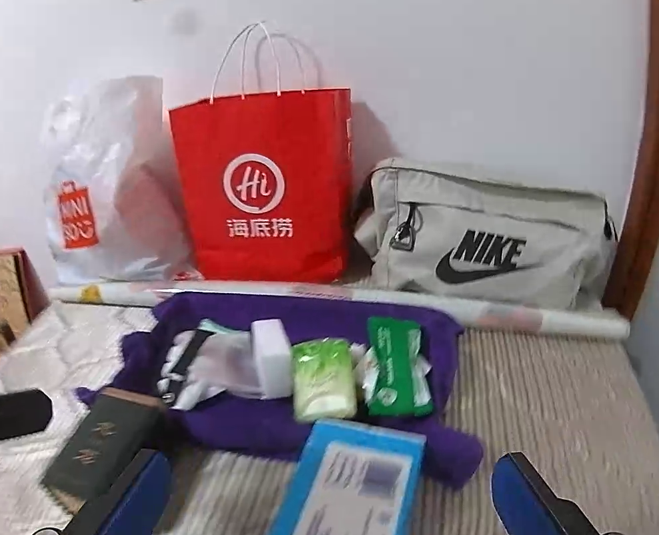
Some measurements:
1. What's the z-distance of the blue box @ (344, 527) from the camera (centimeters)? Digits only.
22.5
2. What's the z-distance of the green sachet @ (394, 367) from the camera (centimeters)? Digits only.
37.4
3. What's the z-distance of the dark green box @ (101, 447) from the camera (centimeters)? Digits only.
27.6
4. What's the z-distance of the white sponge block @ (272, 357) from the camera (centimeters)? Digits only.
37.5
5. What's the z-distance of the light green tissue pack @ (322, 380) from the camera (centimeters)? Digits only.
35.8
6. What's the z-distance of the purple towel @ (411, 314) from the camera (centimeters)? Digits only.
47.4
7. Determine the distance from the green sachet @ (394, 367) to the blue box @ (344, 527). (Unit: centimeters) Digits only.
17.4
